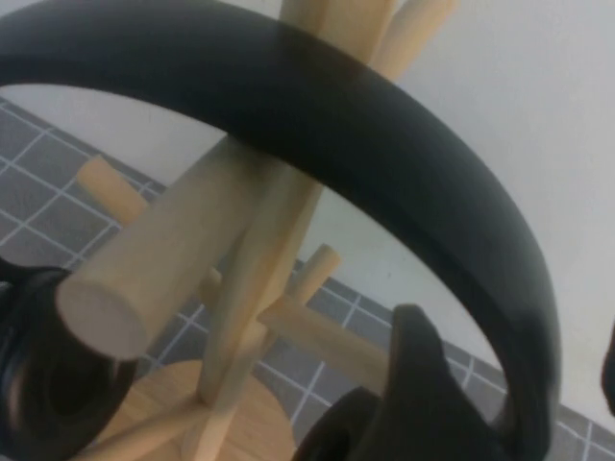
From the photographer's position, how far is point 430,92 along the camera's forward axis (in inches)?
13.38

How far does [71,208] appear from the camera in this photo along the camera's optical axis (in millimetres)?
471

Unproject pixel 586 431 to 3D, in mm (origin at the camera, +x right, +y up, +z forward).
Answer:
(216, -147, 441)

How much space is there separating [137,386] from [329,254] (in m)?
0.164

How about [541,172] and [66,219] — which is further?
[66,219]

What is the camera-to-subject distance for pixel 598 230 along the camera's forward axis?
1.136ft

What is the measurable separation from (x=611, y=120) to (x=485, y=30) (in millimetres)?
80

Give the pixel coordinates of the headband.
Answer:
(384, 153)

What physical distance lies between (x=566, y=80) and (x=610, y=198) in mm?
76

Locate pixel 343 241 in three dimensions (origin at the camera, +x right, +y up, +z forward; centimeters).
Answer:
(3.4, -0.4, 45.2)

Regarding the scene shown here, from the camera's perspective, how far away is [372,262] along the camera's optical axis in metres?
0.452

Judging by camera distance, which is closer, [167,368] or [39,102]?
[167,368]

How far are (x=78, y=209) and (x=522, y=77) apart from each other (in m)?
0.344

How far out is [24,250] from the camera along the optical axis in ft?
1.432

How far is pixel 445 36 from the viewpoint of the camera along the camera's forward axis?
316 mm

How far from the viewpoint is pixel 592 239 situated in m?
0.352

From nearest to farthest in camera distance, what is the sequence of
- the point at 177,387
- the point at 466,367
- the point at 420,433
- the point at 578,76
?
1. the point at 420,433
2. the point at 578,76
3. the point at 177,387
4. the point at 466,367

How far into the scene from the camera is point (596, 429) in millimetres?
444
